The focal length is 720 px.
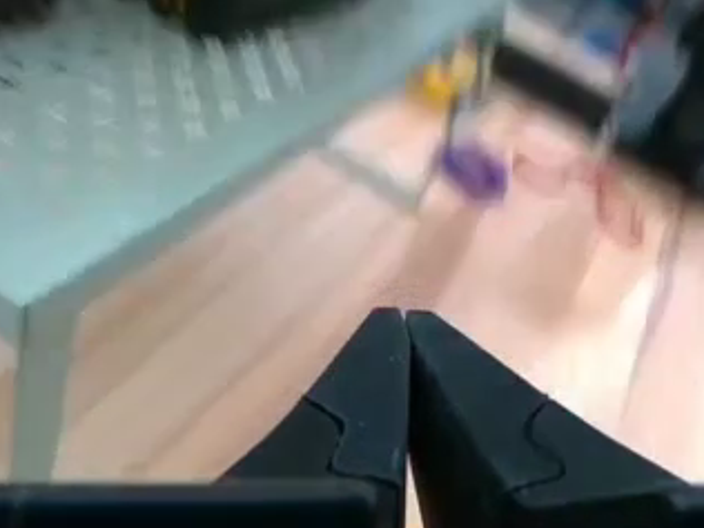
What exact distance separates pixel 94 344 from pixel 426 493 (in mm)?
255

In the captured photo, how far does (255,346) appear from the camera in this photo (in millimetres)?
341

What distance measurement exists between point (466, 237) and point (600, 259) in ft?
0.330

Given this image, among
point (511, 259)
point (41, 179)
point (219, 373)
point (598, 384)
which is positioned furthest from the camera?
point (511, 259)

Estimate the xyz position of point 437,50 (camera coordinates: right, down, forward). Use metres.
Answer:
(0.034, -0.085, 0.282)

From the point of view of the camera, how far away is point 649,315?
0.462 meters

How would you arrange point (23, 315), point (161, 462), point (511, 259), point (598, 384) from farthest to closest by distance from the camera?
point (511, 259) → point (598, 384) → point (161, 462) → point (23, 315)

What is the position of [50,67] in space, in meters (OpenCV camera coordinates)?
(-0.079, -0.051, 0.184)

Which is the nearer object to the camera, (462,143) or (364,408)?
(364,408)

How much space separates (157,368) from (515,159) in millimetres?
342

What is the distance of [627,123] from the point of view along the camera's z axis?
2.035ft

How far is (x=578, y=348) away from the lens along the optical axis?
16.37 inches

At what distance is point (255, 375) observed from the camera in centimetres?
32.9

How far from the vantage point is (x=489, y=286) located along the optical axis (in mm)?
430

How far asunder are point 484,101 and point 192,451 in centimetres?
41.9

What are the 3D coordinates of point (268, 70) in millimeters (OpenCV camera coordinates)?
(-26, -60, 219)

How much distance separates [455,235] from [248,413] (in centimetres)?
19.9

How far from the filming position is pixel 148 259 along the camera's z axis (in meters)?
0.161

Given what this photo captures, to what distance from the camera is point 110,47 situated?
20.0 cm

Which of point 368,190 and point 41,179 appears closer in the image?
point 41,179

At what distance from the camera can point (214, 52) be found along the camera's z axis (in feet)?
0.710

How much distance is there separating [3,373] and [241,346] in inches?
4.00

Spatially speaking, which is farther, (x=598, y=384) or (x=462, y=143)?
(x=462, y=143)
